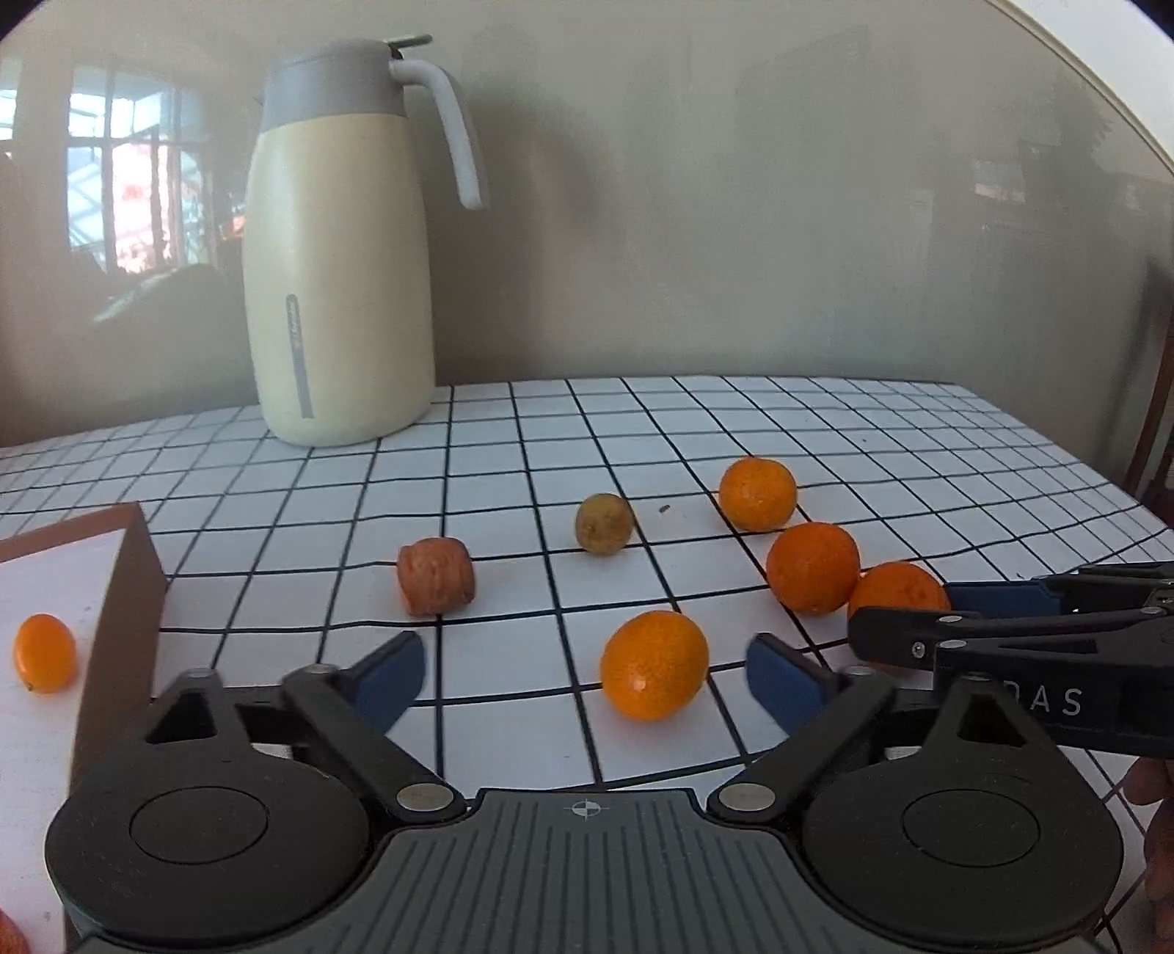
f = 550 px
**Question:** Suppose a light puff of air blows the brownish fruit at [434, 571] slightly toward the camera's left. Do the brownish fruit at [434, 571] and the orange at [654, 664] end up closer together or further apart?
**Answer:** Further apart.

**Question:** Which direction, left or right as seen in the image, should the orange at [654, 664] be nudged to get it closer to the brownish fruit at [434, 571]?
**Answer:** Left.

